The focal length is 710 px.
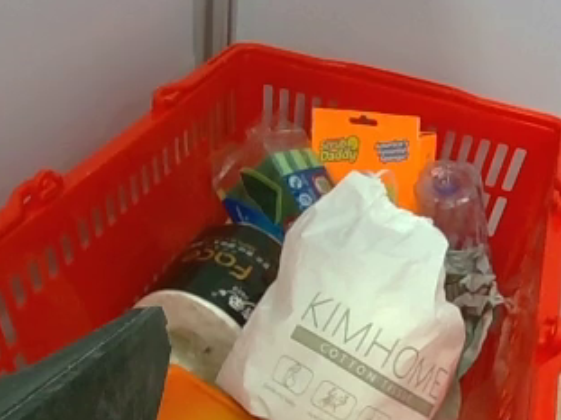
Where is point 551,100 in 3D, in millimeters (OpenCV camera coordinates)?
(243, -99, 612)

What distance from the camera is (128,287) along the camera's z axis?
55.3cm

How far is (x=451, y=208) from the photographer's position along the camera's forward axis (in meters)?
0.547

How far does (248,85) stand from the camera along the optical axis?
26.12 inches

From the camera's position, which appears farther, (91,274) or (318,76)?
(318,76)

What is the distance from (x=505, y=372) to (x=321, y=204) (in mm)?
157

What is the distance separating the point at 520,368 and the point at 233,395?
6.49 inches

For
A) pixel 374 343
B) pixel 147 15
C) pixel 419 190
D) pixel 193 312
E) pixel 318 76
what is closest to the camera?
pixel 374 343

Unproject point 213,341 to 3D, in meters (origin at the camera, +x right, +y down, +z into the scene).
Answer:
(-0.044, 0.090, 0.484)

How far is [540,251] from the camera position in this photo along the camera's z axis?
45.5 cm

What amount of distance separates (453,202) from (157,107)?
0.238m

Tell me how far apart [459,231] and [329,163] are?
0.421 feet

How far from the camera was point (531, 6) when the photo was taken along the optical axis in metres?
0.581

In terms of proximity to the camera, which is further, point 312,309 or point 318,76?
point 318,76

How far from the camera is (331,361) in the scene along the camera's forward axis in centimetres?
38.7

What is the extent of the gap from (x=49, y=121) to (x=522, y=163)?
38.6 cm

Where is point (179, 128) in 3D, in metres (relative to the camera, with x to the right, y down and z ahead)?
(-0.078, -0.064, 0.573)

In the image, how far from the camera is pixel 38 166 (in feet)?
1.722

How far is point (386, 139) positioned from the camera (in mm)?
589

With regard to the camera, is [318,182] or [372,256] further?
[318,182]

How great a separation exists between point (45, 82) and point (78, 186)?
95 millimetres

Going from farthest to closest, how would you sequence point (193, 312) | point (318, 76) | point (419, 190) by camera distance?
point (318, 76)
point (419, 190)
point (193, 312)

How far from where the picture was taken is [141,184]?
0.536 metres
